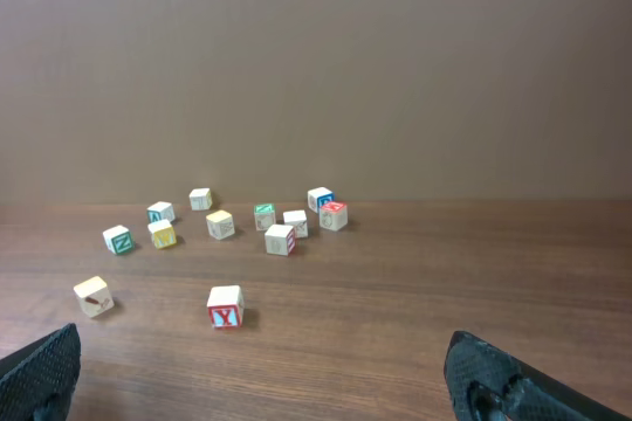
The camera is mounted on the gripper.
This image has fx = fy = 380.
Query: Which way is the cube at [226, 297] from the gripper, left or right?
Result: left
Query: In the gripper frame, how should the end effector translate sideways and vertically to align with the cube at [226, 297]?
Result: left 2 inches, then down 7 inches
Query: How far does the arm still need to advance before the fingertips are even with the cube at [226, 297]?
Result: 9 inches
